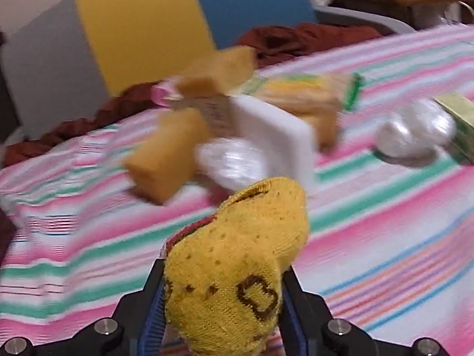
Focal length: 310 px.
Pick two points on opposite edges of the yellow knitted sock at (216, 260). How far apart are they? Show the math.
True span: about 3.9 cm
Opposite edges: (174, 245), (281, 283)
Span in the image = sqrt((281 - 174)^2 + (283 - 245)^2) = 114 px
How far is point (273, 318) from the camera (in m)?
0.093
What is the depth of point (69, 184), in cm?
36.8
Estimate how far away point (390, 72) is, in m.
0.353
